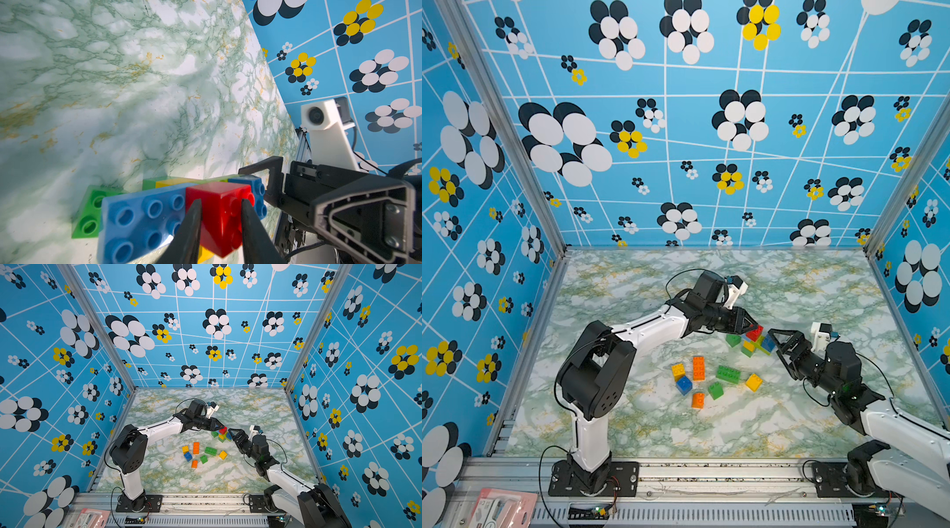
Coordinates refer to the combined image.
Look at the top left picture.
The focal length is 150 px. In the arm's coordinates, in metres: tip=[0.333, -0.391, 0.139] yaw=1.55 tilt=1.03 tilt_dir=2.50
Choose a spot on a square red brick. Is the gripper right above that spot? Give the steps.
Square red brick: pixel (219, 206)
Spot straight below the gripper: (218, 207)
Error right in the picture ≈ -0.007 m
Error up in the picture ≈ 0.003 m
Picture right, in the arm's axes = (cos(yaw), sin(yaw)) = (cos(1.55), sin(1.55)) = (0.021, 1.000)
Picture up, in the arm's axes = (-sin(yaw), cos(yaw)) = (-1.000, 0.021)
Move = error right × picture right + error up × picture up = -0.007 × (0.021, 1.000) + 0.003 × (-1.000, 0.021) = (-0.003, -0.007) m
Goal = tip + move = (0.333, -0.391) + (-0.003, -0.007) = (0.330, -0.398) m
Length of the move = √((-0.003)² + (-0.007)²) = 0.008 m
Lined up (within 0.02 m)? 0.008 < 0.02, so yes
